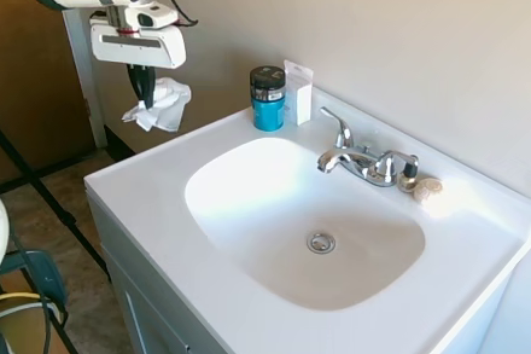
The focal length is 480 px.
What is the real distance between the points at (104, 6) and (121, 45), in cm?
14.0
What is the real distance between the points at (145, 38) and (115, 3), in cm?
11.8
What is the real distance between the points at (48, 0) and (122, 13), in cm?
12.8
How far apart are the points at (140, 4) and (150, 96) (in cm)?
19.0
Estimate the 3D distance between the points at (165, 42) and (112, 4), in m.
0.117
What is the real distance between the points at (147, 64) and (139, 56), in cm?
2.2
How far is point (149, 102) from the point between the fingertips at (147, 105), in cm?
1.7
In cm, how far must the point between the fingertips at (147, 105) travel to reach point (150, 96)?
2.7
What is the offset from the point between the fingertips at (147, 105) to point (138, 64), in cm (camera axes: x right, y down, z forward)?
-0.2, -7.7, -5.1
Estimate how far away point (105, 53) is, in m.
0.938
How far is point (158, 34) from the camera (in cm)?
85.8
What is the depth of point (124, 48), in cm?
91.4
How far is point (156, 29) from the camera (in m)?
0.850
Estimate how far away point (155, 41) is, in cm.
88.2
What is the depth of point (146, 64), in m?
0.911
